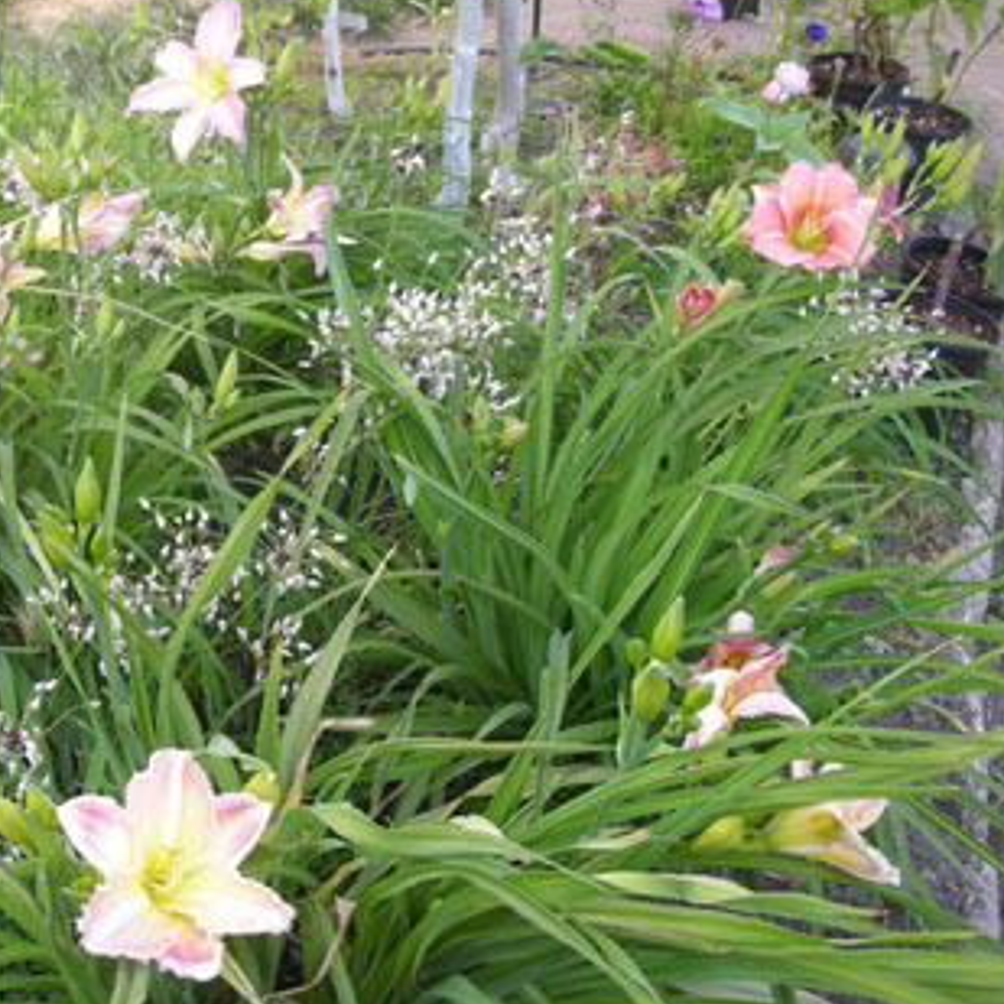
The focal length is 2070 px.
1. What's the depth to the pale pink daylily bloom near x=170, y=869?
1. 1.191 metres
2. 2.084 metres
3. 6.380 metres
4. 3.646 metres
1. 1.191 metres
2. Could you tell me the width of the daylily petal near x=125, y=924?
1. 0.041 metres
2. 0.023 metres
1. 0.041 metres
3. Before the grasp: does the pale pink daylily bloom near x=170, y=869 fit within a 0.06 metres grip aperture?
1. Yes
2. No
2. No
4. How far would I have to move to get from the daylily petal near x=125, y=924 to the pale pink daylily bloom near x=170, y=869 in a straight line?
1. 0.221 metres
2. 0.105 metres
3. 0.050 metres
3. 0.050 metres
